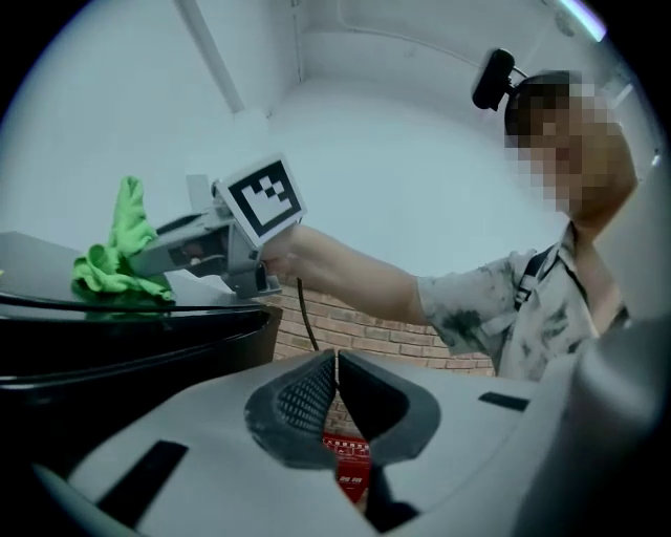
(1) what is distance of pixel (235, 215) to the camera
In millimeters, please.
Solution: 110 mm
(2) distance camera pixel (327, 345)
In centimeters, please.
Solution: 70.7 cm
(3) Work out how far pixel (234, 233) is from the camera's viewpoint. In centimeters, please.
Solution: 11.9 cm
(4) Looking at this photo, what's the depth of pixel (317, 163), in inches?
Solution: 28.0 in
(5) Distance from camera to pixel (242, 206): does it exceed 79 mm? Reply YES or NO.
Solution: YES
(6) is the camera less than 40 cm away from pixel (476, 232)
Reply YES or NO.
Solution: NO
